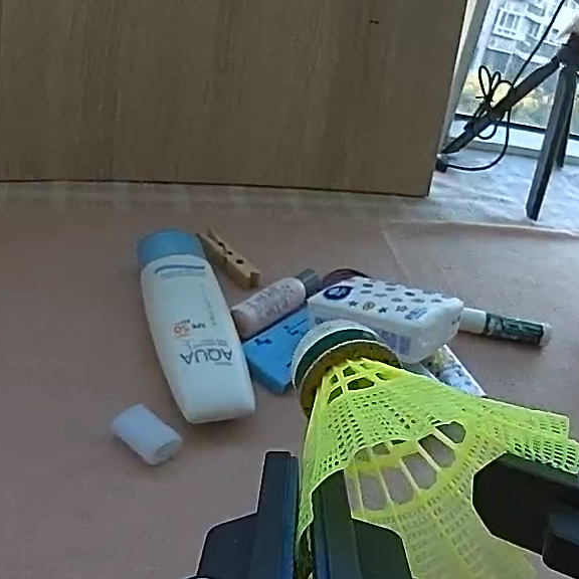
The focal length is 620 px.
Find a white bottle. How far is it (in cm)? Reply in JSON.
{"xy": [195, 336], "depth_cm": 32.0}
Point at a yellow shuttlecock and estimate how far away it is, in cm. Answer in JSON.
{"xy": [407, 440], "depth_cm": 12.0}
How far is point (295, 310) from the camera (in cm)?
38.6
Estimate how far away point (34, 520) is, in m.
0.243
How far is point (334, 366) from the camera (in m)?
0.150
